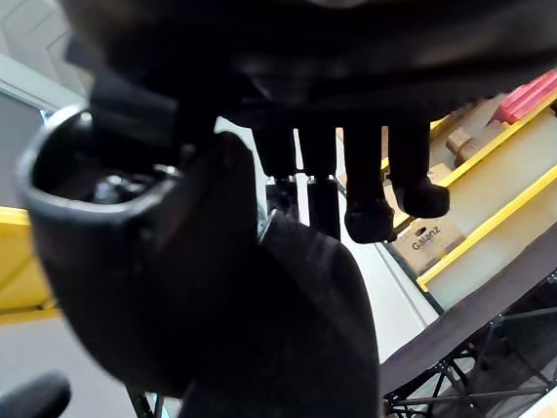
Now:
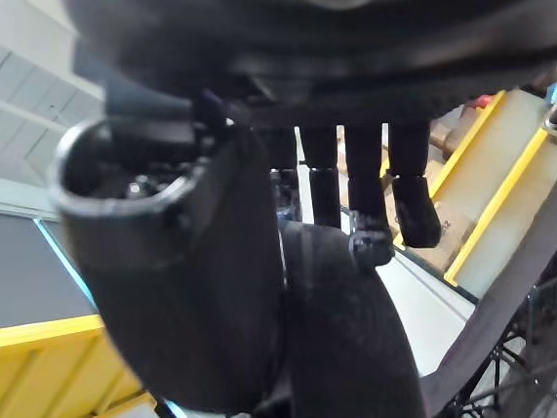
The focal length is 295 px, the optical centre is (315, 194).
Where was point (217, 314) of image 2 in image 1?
on the gripper
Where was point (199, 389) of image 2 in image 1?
on the gripper
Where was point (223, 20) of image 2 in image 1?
on the gripper
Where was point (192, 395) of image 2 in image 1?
on the gripper
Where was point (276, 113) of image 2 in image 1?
on the gripper
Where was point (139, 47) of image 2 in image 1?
on the gripper
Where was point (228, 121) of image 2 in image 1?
moved
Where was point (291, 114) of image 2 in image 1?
on the gripper
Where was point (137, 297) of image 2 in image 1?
on the gripper
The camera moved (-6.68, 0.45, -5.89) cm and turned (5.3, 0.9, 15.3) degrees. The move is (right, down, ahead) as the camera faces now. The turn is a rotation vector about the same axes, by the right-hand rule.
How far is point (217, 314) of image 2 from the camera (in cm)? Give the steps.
In image 1: it moves with the camera, so can't triangulate
Depth ≈ 6.1 cm
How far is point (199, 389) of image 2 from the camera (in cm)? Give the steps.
In image 1: it moves with the camera, so can't triangulate
Depth ≈ 7.0 cm
